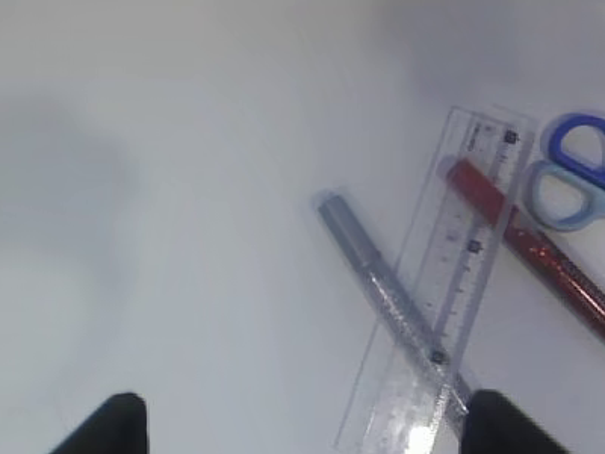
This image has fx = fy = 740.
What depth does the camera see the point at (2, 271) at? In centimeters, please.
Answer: I'd say 30.7 cm.
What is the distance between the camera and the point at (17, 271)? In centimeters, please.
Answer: The camera is 30.8 cm from the point at (17, 271).
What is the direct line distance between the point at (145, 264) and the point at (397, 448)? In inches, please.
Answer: Roughly 5.3 in.
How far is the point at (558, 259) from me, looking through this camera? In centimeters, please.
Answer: The depth is 33.0 cm.
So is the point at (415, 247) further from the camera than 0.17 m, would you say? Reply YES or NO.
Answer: YES.
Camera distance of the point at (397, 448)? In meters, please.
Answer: The camera is 0.324 m from the point at (397, 448).
